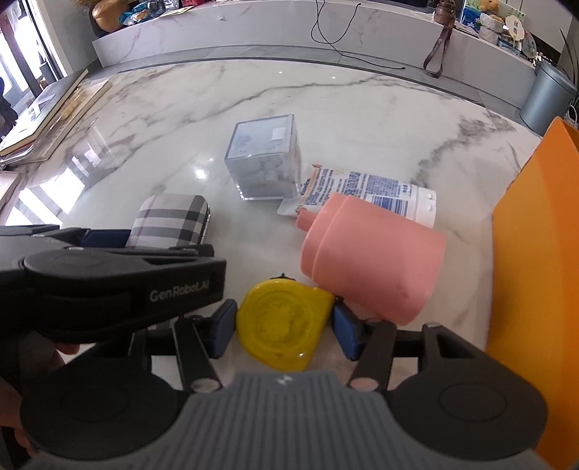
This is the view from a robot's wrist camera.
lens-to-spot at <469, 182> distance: 0.215m.
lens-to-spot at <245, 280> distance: 0.183m.
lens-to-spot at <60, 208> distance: 0.234m.
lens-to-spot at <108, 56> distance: 1.505m.
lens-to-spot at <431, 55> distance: 1.024m.
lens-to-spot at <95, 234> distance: 0.152m.
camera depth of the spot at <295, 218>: 0.204m.
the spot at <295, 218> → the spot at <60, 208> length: 0.274m.
